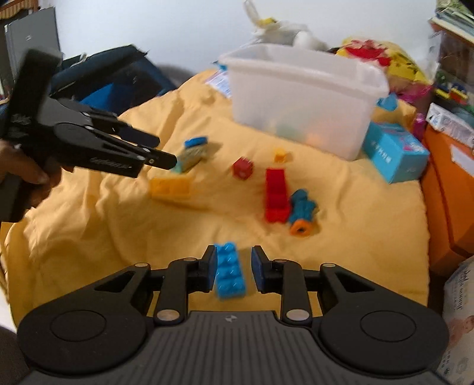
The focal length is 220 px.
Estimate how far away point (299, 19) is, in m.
0.544
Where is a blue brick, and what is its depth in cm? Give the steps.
Pixel: (230, 271)
Opposite edges: (224, 243), (231, 298)
Span in the image = sqrt((231 - 224)^2 + (298 - 243)^2) = 55 px
Real span: about 4.9 cm
Distance from the camera = focal length * real span / span in the image = 220 * 4.9 / 55 = 19.6 cm
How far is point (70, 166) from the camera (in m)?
0.137
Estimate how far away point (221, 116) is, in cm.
42.8
